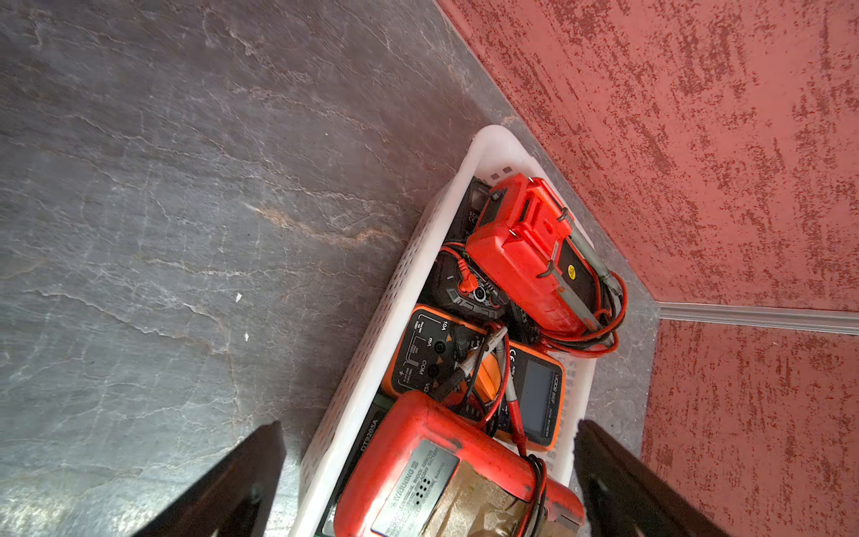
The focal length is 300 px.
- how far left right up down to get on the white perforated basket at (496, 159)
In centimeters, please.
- Right 6.4 cm / up 4.5 cm
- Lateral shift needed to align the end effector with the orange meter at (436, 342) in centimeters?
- Right 0.9 cm
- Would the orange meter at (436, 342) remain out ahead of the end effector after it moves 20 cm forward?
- No
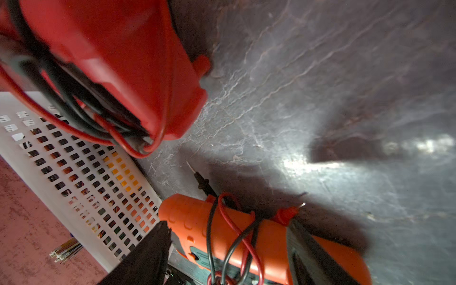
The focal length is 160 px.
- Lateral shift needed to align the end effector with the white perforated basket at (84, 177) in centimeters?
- Left 18.5 cm
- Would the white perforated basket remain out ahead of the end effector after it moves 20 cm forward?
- No
